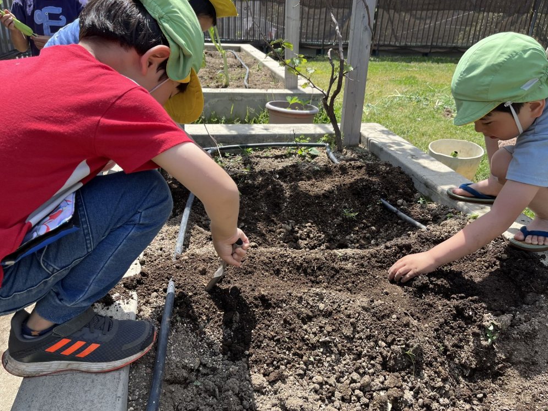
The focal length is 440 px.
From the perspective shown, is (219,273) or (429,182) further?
(429,182)

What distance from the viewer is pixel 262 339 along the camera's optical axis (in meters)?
1.81

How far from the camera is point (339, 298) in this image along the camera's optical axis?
194 cm

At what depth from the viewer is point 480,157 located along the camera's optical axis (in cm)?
351

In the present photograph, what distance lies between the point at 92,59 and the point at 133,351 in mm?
999

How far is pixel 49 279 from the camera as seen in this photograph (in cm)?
138

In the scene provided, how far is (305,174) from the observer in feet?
10.5

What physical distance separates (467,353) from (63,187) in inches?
63.7

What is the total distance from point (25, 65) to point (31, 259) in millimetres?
573

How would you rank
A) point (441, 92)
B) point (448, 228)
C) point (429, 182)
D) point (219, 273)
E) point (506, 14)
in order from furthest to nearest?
point (506, 14)
point (441, 92)
point (429, 182)
point (448, 228)
point (219, 273)

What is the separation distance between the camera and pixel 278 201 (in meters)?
2.92

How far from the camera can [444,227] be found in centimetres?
251

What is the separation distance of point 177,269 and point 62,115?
1.09 meters

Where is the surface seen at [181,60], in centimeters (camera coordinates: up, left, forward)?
(48, 31, 146)

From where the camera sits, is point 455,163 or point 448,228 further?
point 455,163

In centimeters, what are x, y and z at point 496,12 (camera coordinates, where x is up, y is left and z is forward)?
(544, -627, 1245)

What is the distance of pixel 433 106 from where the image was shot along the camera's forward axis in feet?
20.5

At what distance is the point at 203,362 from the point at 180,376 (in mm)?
111

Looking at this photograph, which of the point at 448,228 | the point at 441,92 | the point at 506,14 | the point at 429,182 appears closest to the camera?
the point at 448,228

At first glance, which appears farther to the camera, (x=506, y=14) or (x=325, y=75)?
(x=506, y=14)

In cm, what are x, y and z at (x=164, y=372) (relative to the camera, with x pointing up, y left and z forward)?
(-61, 40, 160)

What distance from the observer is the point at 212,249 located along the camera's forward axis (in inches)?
93.8

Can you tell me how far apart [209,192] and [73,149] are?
39 centimetres
